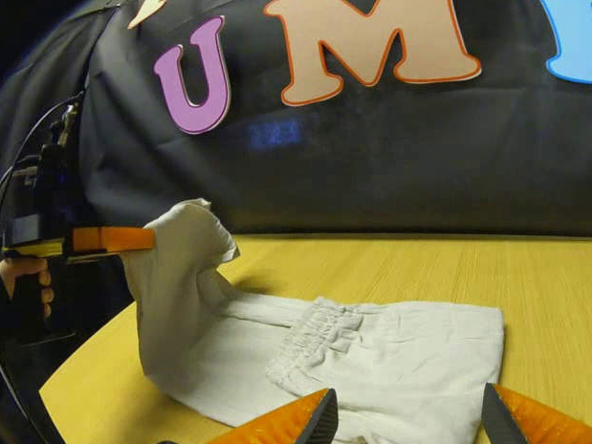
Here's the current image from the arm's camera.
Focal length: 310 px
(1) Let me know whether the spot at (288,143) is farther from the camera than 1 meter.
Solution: no
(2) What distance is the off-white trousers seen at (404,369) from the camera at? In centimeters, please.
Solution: 25.7 centimeters
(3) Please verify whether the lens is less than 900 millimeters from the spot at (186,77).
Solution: yes
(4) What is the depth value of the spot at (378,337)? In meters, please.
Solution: 0.317 meters
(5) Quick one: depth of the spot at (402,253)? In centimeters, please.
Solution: 55.5 centimeters
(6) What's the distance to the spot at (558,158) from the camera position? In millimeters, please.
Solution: 381 millimeters
